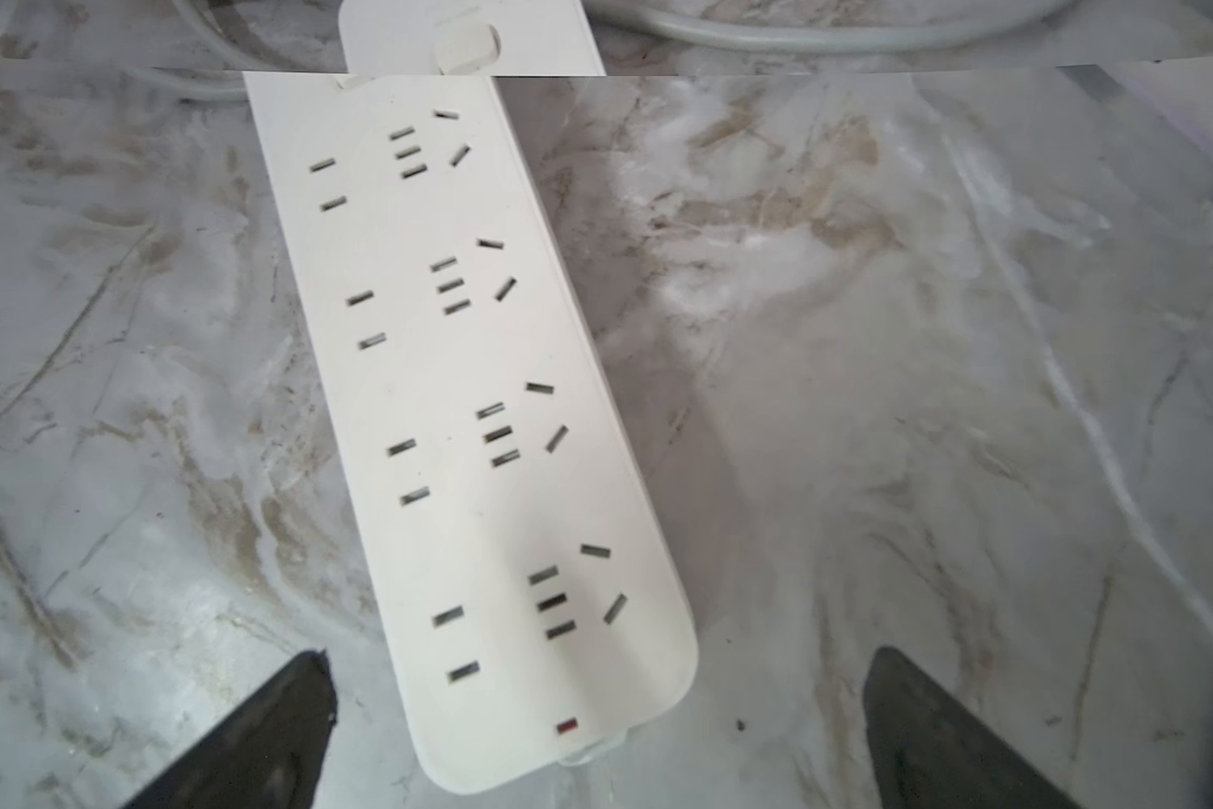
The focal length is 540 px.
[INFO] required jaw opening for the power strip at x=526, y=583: 68 mm
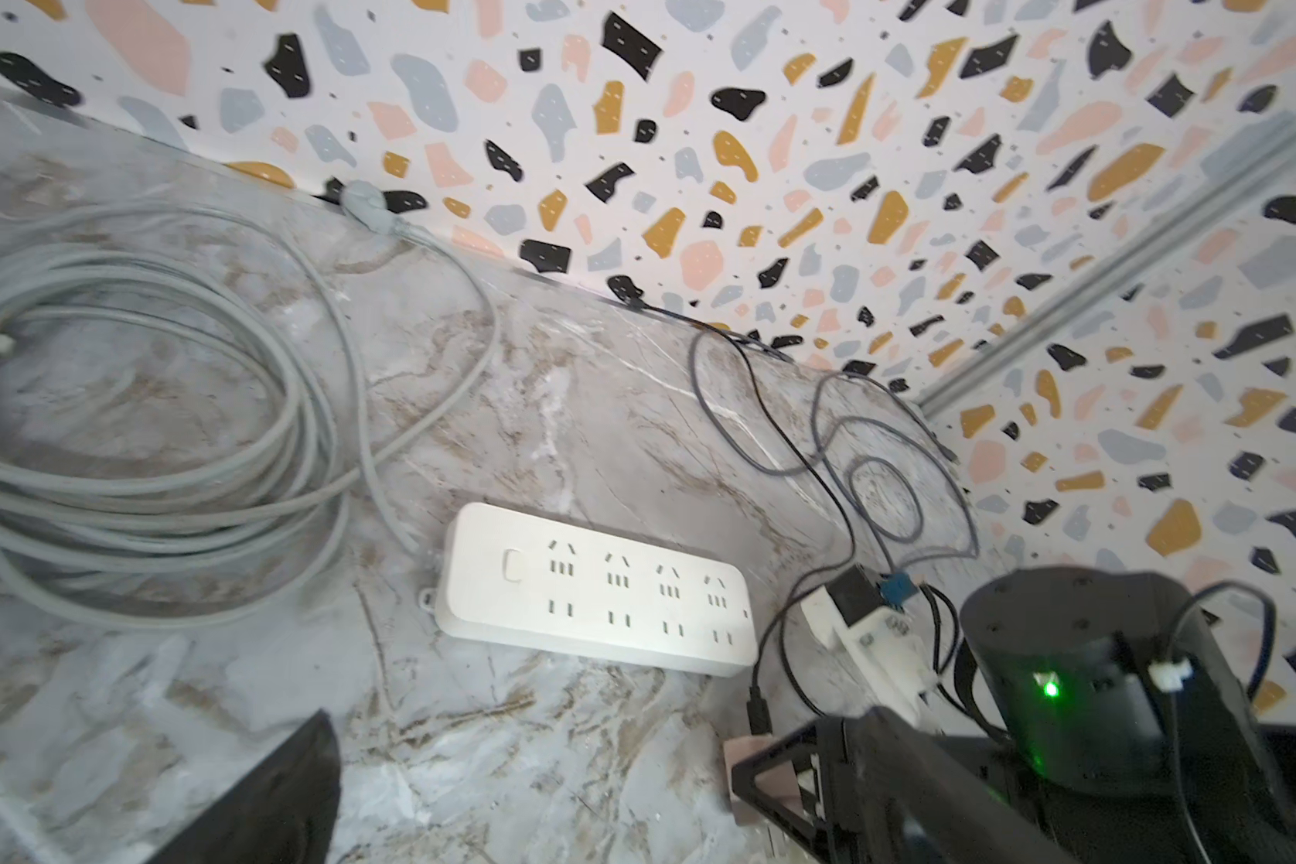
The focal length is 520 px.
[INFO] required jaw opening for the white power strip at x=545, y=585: 77 mm
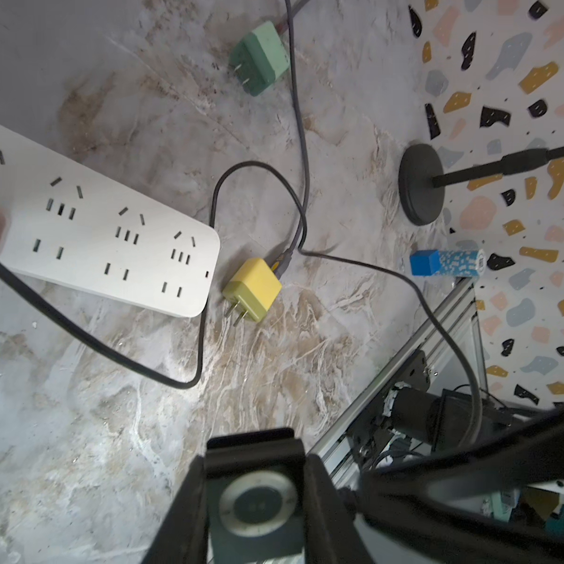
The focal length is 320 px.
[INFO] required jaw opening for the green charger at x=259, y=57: 53 mm
